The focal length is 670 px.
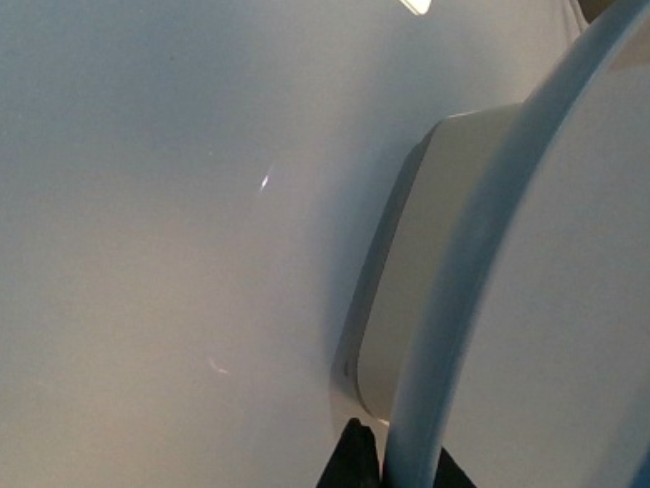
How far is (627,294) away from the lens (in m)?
0.139

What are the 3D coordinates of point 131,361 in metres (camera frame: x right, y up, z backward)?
(-0.110, -0.067, -0.375)

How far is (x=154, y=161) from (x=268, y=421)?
0.180 m

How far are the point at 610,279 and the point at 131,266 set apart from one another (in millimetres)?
296

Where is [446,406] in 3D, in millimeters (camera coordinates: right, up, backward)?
(15, -20, -80)

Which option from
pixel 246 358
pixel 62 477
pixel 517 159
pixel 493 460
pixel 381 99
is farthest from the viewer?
pixel 381 99

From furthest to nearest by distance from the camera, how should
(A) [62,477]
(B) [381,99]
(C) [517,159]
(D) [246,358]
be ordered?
1. (B) [381,99]
2. (D) [246,358]
3. (A) [62,477]
4. (C) [517,159]

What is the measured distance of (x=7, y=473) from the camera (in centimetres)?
32.8

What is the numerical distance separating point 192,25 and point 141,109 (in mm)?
65

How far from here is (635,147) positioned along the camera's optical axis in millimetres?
134

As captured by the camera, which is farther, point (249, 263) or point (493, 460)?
point (249, 263)

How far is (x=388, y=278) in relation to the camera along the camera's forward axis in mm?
472

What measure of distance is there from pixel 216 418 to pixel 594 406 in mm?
306

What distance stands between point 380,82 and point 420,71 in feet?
0.158

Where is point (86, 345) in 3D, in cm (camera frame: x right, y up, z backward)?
(-13.0, -5.5, -35.9)

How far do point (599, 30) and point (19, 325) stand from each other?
0.320 m

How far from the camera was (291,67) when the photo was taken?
45.9cm

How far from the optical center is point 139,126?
0.387 metres

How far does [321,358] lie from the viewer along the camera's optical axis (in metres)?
0.461

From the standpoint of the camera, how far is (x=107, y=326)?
36.8 centimetres

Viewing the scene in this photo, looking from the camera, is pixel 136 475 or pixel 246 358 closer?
pixel 136 475

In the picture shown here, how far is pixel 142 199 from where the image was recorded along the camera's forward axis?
386 millimetres

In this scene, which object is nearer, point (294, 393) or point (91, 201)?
point (91, 201)
